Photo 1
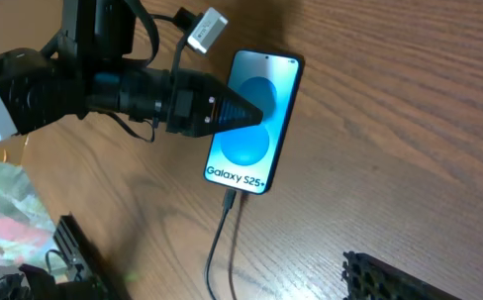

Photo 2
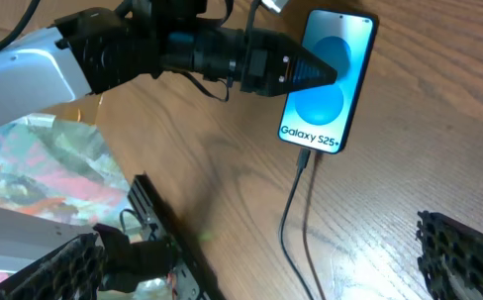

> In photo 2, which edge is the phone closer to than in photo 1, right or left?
Right
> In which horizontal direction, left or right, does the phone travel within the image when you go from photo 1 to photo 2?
Right
